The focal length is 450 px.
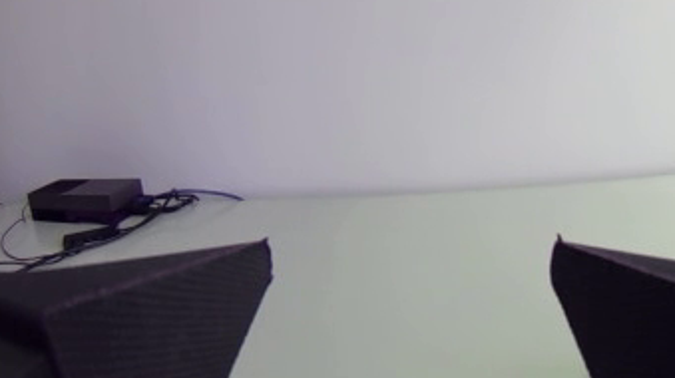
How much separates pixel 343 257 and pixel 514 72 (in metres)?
0.434

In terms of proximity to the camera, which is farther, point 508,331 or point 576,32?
point 576,32

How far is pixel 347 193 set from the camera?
827 mm

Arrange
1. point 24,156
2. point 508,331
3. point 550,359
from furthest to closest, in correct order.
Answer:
point 24,156, point 508,331, point 550,359

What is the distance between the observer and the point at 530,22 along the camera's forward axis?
685 mm

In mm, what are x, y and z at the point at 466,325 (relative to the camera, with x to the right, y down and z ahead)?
(117, 130, 399)

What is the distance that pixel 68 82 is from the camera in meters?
0.845

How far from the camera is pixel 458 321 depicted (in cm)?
40.9

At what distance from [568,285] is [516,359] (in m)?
0.284

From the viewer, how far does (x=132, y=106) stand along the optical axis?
2.747 feet

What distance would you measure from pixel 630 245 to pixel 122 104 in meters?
0.913

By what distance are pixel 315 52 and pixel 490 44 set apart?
0.993 ft

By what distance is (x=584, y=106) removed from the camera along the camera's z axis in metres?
0.713

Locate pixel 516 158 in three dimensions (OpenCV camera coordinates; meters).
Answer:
(0.318, -0.051, 0.761)

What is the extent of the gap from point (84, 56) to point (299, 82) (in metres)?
0.484

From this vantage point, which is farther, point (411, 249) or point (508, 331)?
point (411, 249)

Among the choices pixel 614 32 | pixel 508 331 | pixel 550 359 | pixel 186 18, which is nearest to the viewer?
pixel 550 359

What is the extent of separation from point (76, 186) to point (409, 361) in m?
0.757

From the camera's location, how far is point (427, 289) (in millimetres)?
476

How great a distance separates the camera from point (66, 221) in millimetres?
767

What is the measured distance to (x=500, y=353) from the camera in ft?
1.153

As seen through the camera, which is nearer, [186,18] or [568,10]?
[568,10]

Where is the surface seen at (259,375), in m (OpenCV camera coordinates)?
(-0.070, 0.160, 0.363)
